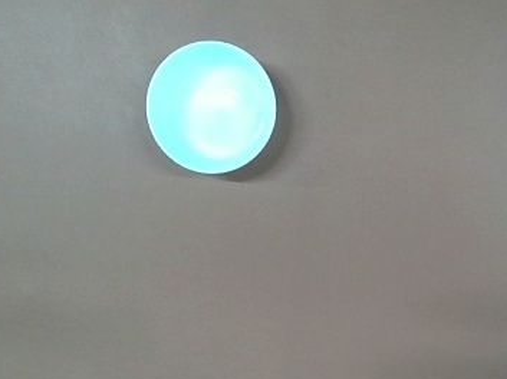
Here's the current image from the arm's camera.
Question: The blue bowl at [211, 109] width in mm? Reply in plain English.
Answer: Somewhere near 119mm.

